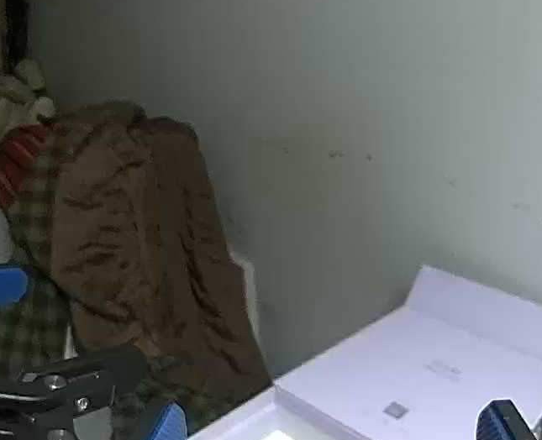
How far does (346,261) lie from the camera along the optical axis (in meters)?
0.79

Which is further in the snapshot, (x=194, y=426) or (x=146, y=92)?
(x=146, y=92)

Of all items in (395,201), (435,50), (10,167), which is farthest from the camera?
(10,167)

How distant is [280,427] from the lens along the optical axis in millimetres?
479

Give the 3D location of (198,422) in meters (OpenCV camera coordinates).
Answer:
(-0.134, 0.353, 0.858)

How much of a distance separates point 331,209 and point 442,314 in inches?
10.77

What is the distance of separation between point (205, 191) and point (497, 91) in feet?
1.94

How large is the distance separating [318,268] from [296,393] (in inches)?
16.23

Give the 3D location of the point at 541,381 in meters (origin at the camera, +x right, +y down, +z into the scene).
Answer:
(0.268, 0.159, 0.448)

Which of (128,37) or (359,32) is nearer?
(359,32)

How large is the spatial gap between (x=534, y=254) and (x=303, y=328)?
1.642ft

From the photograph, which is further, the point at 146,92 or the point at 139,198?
the point at 146,92

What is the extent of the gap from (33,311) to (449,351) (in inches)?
25.45

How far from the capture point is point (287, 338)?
3.245 ft

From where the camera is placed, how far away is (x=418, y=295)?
0.61m

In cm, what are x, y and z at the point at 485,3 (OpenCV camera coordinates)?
(22.8, -24.5, 50.3)

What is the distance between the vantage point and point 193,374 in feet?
3.03

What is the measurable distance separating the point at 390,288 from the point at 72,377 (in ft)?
2.06

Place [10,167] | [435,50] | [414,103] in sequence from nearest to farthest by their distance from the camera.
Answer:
[435,50], [414,103], [10,167]

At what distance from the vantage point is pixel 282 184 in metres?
0.89

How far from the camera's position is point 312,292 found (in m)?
0.89

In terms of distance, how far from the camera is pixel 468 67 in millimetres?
543

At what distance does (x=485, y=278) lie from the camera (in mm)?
588
